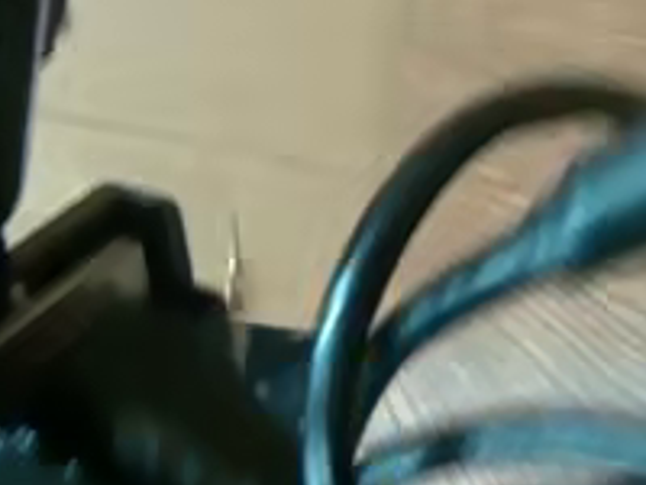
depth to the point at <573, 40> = 589 mm.
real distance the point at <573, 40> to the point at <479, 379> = 210 mm.
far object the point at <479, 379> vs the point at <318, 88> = The point at <318, 88>.
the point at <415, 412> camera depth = 745 mm.
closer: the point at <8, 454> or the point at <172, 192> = The point at <8, 454>.
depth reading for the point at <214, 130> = 917 mm.
